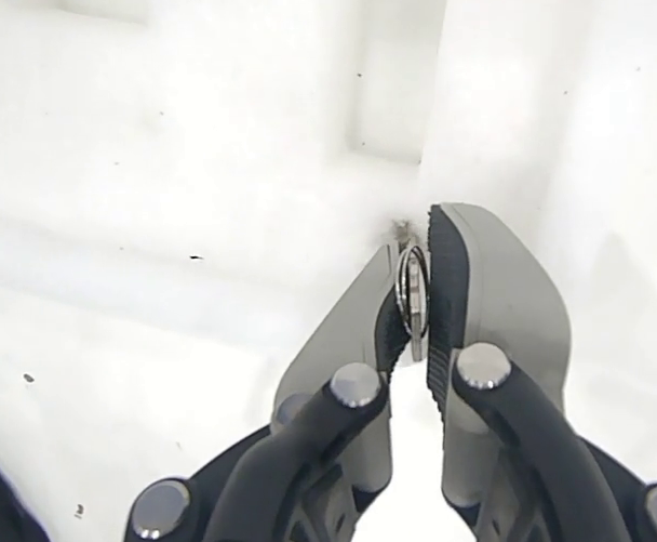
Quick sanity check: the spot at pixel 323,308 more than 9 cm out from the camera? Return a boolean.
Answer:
true
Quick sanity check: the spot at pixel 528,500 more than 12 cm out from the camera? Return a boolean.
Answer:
false
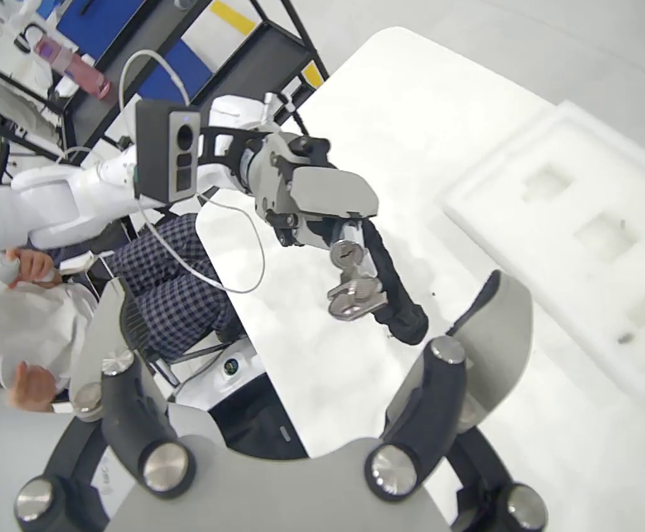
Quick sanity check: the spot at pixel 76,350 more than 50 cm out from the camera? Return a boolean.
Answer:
true
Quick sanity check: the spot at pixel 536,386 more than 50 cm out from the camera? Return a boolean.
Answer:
false
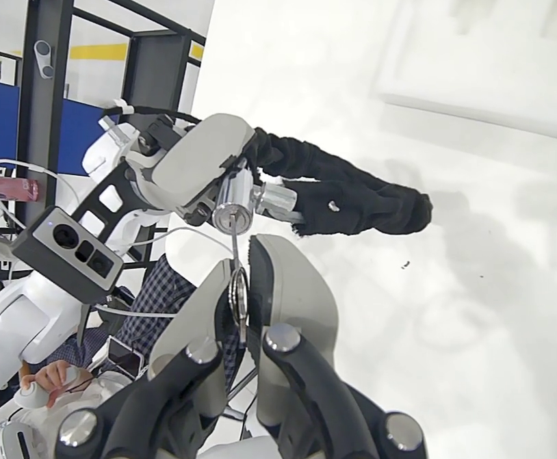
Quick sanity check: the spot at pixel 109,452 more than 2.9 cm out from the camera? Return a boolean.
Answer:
true
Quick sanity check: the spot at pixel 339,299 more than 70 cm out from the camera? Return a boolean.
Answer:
false
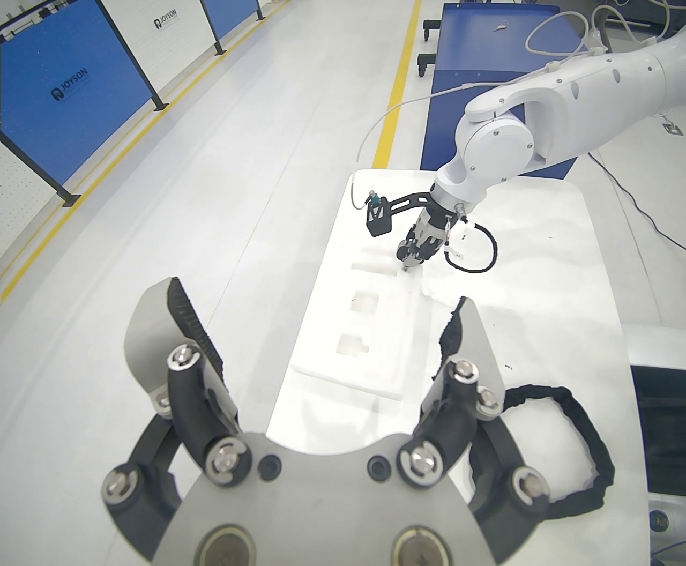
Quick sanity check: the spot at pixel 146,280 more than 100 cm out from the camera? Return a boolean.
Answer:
true
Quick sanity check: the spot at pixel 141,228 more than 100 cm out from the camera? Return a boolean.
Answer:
true
